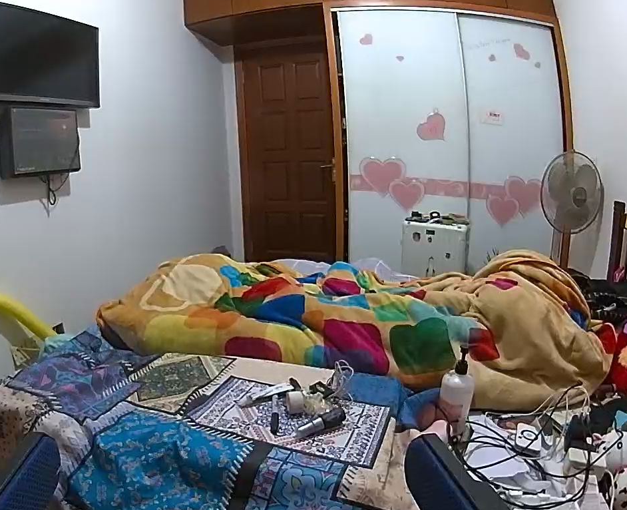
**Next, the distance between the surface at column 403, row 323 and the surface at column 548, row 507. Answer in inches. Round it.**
My estimate is 21 inches.

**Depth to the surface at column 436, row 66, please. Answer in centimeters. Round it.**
233 centimeters.

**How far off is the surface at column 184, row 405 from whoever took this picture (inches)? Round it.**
I'd say 27 inches.

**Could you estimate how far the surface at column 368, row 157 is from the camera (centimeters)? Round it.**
It's about 253 centimeters away.

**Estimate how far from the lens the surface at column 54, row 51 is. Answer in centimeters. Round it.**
134 centimeters, roughly.

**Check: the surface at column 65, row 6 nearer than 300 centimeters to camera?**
Yes.

